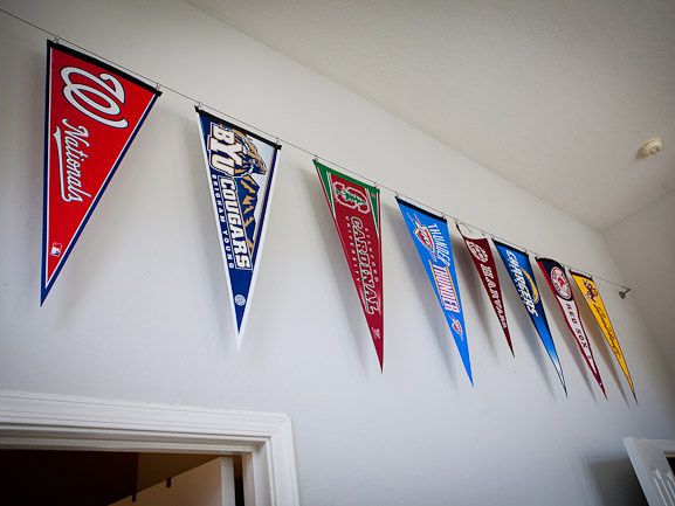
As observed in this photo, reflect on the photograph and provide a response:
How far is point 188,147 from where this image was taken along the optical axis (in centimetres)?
184

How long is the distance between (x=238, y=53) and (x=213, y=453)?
6.04ft

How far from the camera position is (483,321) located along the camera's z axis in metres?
2.45

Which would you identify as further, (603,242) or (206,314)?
(603,242)

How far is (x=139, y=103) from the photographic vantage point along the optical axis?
1626 mm

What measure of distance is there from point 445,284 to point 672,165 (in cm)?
273

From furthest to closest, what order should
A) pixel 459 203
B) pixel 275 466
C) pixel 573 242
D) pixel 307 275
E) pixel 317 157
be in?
pixel 573 242
pixel 459 203
pixel 317 157
pixel 307 275
pixel 275 466

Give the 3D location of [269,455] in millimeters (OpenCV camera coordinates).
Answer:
(-193, 580, 1391)

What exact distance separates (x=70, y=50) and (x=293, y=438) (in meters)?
1.39

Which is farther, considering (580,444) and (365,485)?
(580,444)

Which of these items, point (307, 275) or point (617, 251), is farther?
point (617, 251)

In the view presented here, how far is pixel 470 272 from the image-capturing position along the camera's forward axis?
8.70 ft

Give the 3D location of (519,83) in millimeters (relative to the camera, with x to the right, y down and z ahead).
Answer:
(1119, -1039, 2921)

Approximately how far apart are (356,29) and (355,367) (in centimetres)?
179

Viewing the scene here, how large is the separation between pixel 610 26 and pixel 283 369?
8.56 ft

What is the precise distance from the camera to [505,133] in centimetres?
325

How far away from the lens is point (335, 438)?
1556mm

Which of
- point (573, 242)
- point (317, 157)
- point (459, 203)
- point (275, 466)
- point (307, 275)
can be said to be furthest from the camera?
point (573, 242)

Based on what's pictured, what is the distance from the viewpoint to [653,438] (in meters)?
2.91

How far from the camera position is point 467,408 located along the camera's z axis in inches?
79.1

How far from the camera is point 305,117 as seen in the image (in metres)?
2.44

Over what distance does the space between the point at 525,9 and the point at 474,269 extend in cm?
141

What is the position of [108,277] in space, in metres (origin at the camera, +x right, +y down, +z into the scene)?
(-0.65, 0.07, 1.39)
